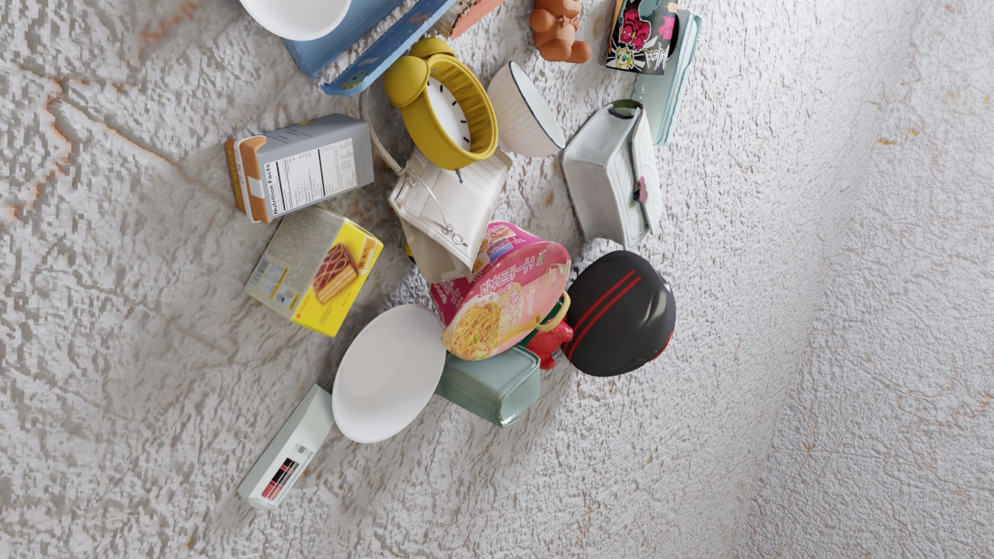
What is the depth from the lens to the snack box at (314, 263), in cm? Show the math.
Edges: (342, 216), (285, 318)
True span across the line of sight ≈ 11.2 cm
Span in pixels = sqrt((342 - 285)^2 + (318 - 216)^2) = 117 px
Focal length ≈ 710 px
Depth = focal length * true span / span in pixels = 710 * 11.2 / 117 = 68.0 cm
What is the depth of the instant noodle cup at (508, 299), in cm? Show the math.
Edges: (430, 285), (567, 285)
True span across the line of sight ≈ 16.3 cm
Span in pixels = 567 - 430 = 137 px
Depth = focal length * true span / span in pixels = 710 * 16.3 / 137 = 84.5 cm
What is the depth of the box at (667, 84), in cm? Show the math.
Edges: (690, 12), (654, 143)
True span across the line of sight ≈ 20.5 cm
Span in pixels = sqrt((690 - 654)^2 + (143 - 12)^2) = 136 px
Depth = focal length * true span / span in pixels = 710 * 20.5 / 136 = 107.0 cm
